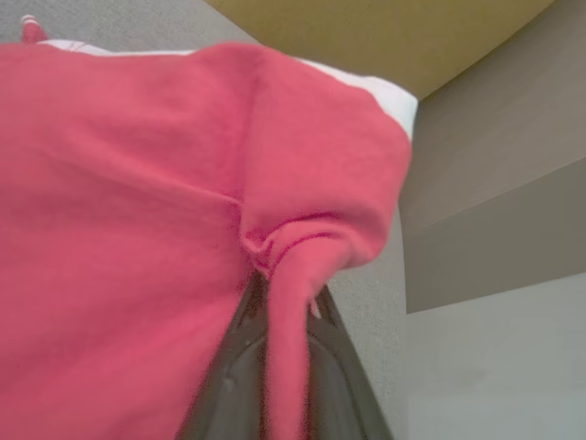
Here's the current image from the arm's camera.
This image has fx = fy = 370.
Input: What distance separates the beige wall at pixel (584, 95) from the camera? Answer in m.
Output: 0.36 m.
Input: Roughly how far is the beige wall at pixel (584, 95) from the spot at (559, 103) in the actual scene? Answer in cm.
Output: Approximately 2 cm.
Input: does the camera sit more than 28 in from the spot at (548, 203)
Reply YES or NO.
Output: NO
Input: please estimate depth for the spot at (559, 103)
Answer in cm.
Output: Roughly 37 cm.
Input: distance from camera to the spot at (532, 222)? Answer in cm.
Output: Its depth is about 40 cm.
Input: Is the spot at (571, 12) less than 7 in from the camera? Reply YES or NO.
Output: NO
